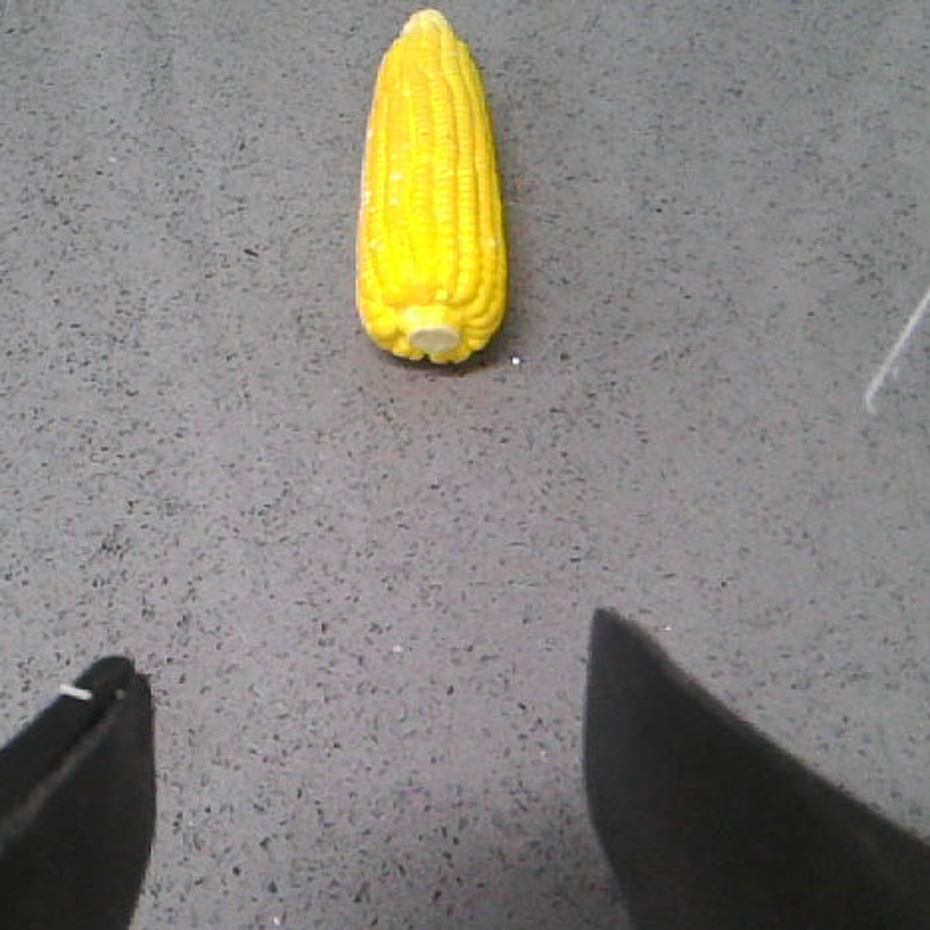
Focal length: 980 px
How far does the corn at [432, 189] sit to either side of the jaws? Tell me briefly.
Should be 21 mm to the right.

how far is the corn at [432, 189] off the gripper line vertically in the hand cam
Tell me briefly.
38 mm up relative to the gripper axis.

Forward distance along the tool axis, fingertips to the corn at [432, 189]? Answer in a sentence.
I'd say 248 mm.

